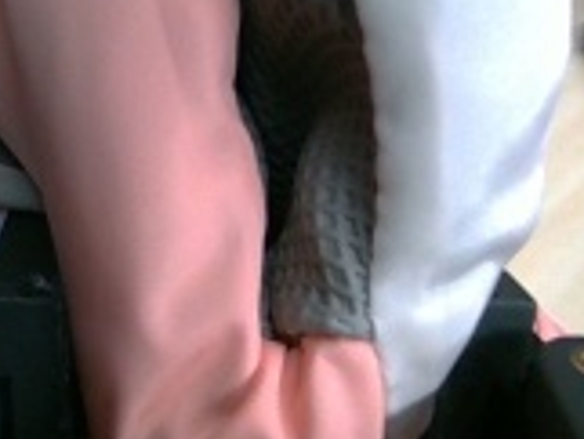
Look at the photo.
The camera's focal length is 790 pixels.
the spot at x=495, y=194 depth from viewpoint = 3 in
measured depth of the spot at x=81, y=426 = 3 in
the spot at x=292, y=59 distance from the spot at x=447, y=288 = 1 in
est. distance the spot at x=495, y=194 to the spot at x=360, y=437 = 1 in
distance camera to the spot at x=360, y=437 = 3 in
